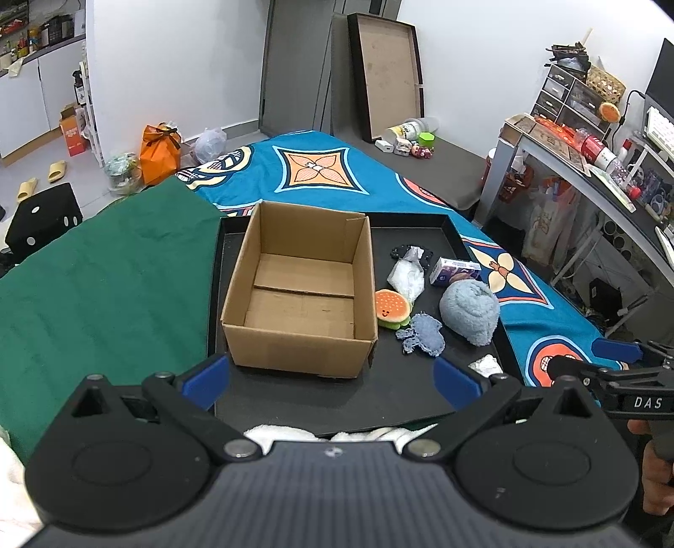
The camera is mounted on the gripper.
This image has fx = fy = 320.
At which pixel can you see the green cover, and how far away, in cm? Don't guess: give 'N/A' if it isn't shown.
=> (101,287), 38.0 centimetres
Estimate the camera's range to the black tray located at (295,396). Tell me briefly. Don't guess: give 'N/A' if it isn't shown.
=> 33.3 centimetres or so.
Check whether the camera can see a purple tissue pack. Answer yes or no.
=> Yes.
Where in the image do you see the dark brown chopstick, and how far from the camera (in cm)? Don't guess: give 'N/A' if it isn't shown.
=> N/A
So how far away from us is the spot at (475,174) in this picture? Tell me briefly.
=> Estimated at 82.2 centimetres.
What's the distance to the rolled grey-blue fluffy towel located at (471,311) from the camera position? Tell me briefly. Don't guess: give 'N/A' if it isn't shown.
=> Approximately 37.5 centimetres.
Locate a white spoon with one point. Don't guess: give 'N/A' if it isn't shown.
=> N/A
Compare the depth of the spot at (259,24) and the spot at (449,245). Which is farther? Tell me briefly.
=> The spot at (259,24), by depth.
